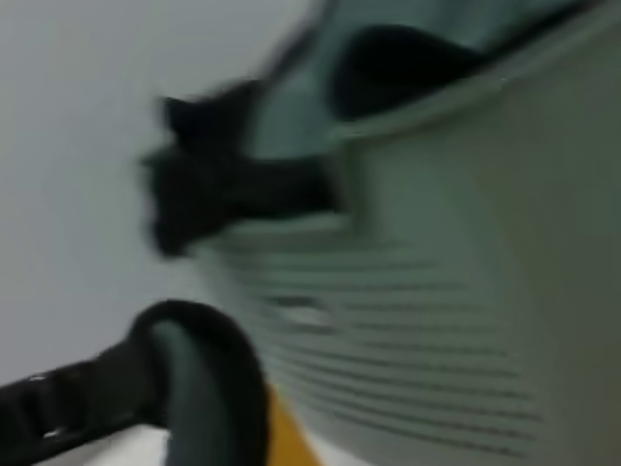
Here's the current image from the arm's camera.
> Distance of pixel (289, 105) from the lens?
about 479 mm
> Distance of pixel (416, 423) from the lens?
about 479 mm
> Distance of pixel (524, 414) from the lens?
about 410 mm
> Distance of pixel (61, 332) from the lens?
about 794 mm
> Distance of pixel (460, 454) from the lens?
about 472 mm
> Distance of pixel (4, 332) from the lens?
about 778 mm
